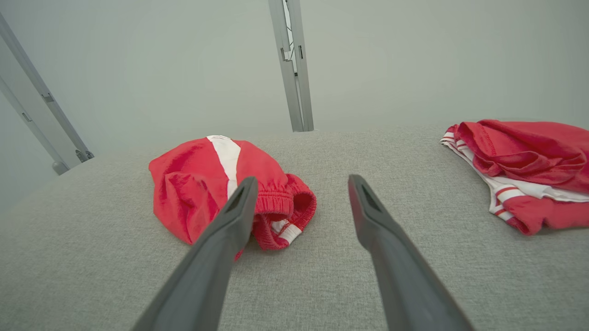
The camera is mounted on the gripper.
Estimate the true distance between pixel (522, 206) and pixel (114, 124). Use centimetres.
Somewhere around 119.3 centimetres.
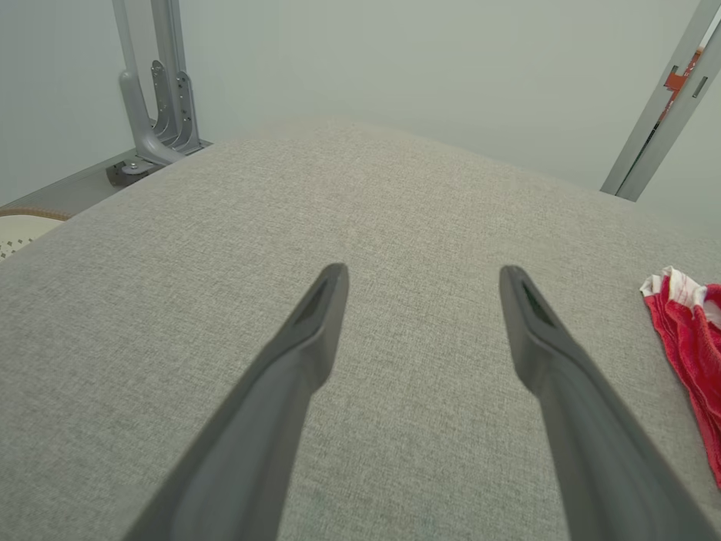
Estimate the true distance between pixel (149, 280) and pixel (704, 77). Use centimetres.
Somewhere around 80.8 centimetres.
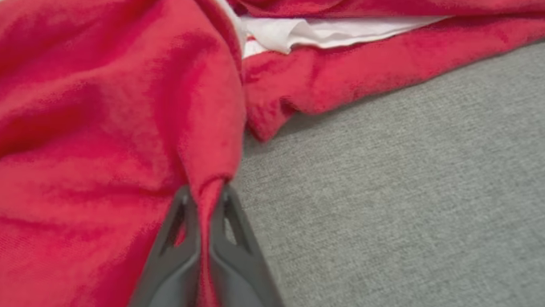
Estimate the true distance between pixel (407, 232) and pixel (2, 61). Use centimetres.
Somewhere around 14.2 centimetres.
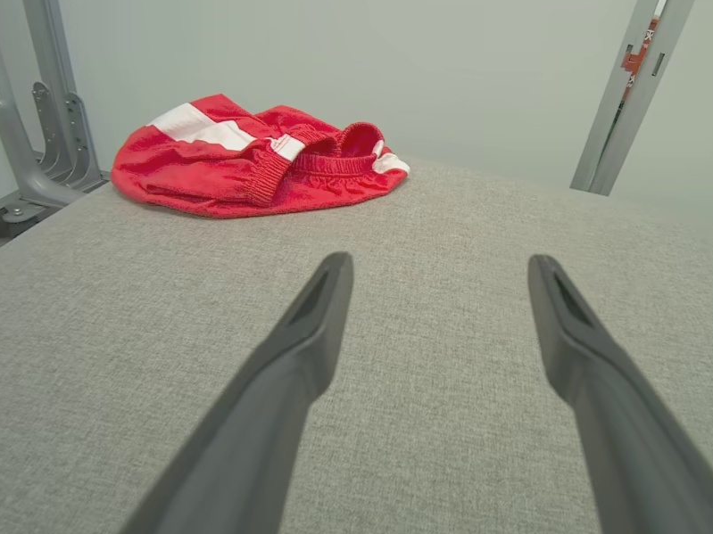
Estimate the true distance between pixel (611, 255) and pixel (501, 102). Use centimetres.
Somewhere around 45.2 centimetres.
